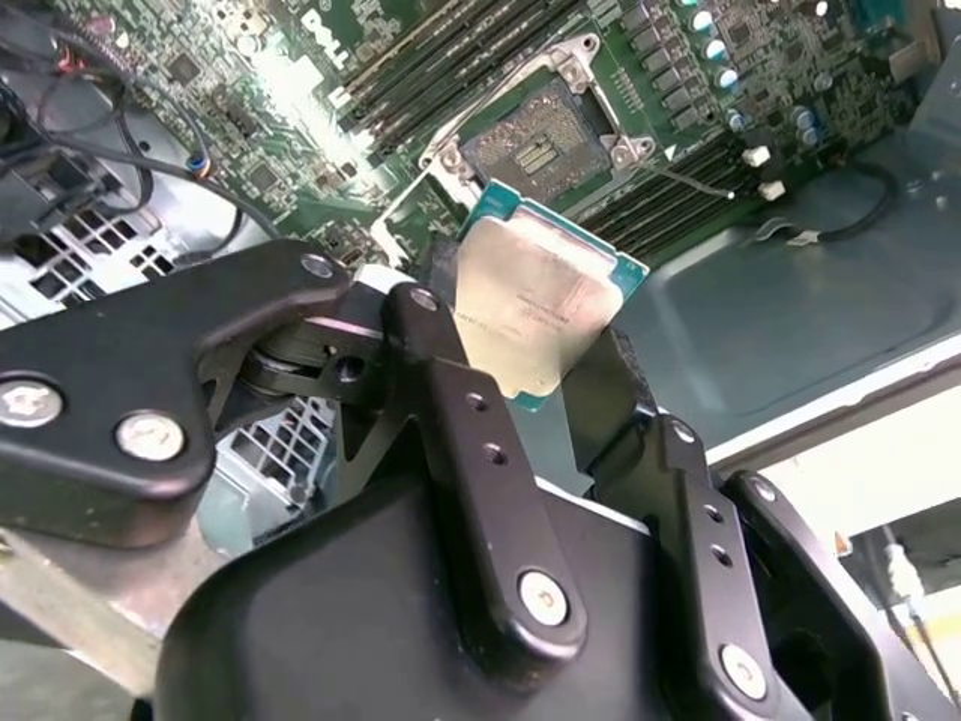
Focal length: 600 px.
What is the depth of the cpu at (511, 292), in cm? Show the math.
True size ~ 4.0 cm
Endpoints: (456, 260), (592, 340)
Size in the image = sqrt((592 - 456)**2 + (340 - 260)**2) = 158 px
Depth = focal length * true size / size in the image = 600 * 4.0 / 158 = 15.2 cm
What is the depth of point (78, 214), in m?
0.303
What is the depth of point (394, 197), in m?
0.312
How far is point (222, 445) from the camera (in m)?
0.309
